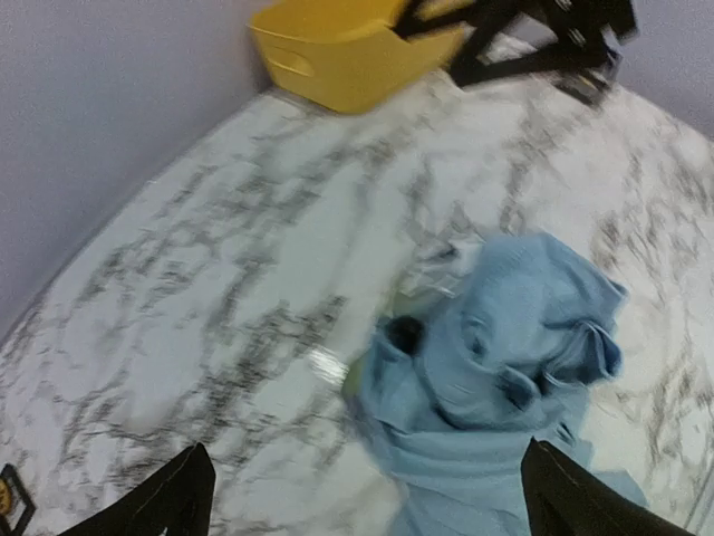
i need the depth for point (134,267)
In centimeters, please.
Roughly 37.4 centimeters.
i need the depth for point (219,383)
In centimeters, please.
Roughly 30.4 centimeters.
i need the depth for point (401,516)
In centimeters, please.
Roughly 24.0 centimeters.
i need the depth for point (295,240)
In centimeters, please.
Roughly 36.9 centimeters.
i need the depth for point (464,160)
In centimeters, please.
Roughly 40.2 centimeters.
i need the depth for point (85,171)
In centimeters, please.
Roughly 37.2 centimeters.
